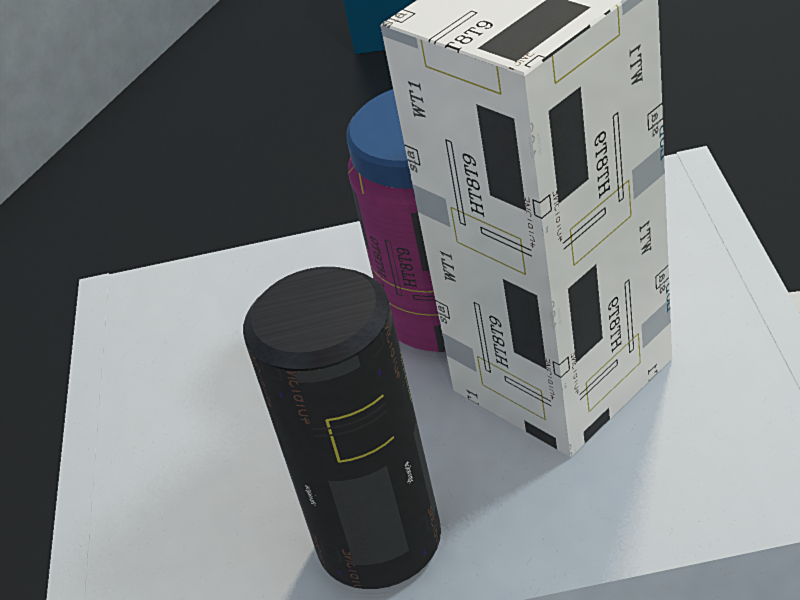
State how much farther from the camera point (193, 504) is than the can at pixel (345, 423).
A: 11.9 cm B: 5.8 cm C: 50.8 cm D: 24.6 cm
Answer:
A: 11.9 cm
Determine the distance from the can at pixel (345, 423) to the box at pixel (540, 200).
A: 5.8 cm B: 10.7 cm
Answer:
B: 10.7 cm
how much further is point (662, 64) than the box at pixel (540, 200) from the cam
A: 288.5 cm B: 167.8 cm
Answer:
A: 288.5 cm
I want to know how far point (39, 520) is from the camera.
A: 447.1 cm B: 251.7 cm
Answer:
B: 251.7 cm
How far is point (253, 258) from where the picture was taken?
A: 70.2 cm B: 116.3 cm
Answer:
A: 70.2 cm
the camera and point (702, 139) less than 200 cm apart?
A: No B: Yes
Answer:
A: No
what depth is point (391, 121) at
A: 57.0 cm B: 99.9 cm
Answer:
A: 57.0 cm
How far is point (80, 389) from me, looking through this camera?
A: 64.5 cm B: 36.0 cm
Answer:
A: 64.5 cm
